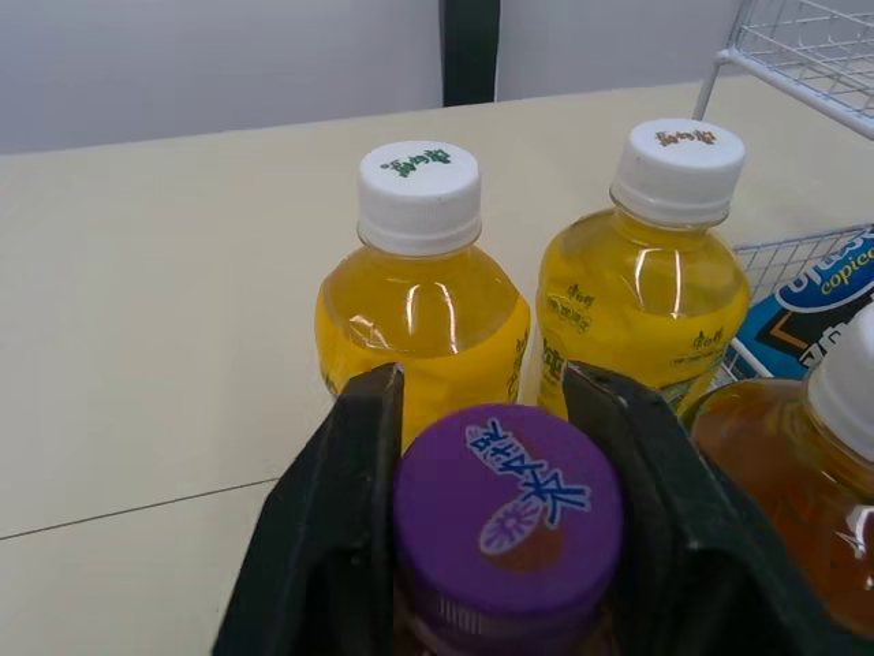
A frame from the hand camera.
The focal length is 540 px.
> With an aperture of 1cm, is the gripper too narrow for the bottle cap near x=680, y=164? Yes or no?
yes
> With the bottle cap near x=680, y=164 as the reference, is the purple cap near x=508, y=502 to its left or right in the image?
left
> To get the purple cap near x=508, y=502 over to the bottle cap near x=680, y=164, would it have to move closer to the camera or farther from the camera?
farther
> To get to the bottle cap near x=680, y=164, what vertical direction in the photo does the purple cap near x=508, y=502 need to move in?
up
